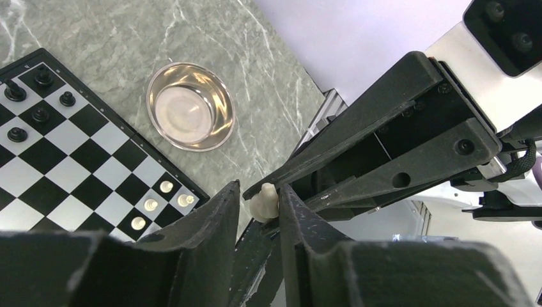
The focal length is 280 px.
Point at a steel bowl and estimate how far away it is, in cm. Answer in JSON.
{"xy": [190, 110], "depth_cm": 44.7}
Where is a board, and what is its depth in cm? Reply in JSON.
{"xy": [84, 172], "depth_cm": 32.8}
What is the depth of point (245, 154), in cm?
50.1
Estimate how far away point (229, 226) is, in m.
0.108
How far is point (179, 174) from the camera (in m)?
0.401
